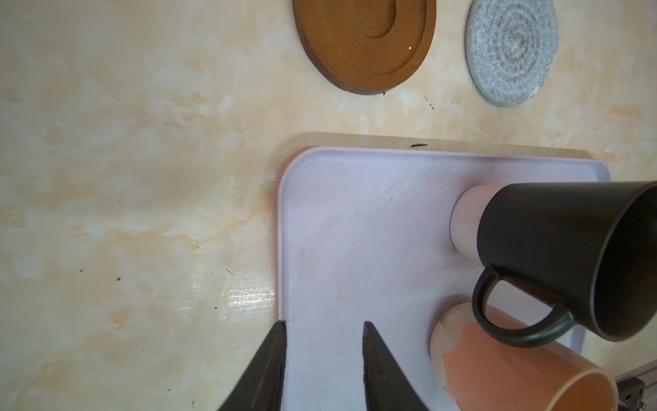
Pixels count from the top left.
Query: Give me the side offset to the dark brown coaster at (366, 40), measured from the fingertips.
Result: right by 3.3 cm
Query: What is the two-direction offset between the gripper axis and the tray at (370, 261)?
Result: right by 4.2 cm, down by 4.4 cm
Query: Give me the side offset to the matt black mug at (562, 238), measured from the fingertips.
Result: right by 14.1 cm
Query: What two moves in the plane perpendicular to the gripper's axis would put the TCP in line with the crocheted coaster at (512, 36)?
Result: right by 17.1 cm, up by 11.9 cm
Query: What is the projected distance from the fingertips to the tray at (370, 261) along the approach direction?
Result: 9.3 cm
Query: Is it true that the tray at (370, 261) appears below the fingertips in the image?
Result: no
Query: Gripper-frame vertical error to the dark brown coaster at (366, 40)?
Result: up by 11.0 cm
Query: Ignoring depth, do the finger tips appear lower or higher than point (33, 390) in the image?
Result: higher
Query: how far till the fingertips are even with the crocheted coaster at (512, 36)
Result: 18.1 cm
